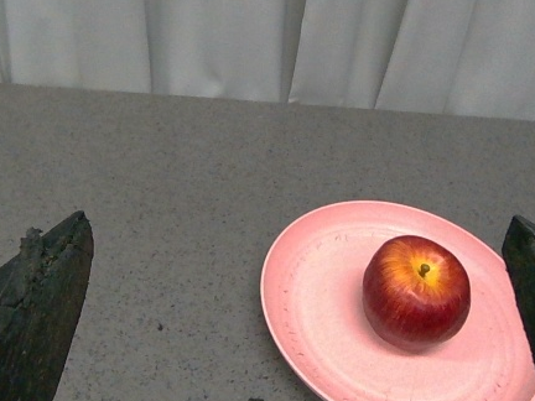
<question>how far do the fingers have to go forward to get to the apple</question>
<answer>18 centimeters</answer>
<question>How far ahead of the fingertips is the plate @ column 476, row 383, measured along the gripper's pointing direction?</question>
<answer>15 centimeters</answer>
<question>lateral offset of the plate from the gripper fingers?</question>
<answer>16 centimeters to the right</answer>
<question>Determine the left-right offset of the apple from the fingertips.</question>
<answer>11 centimeters to the right</answer>
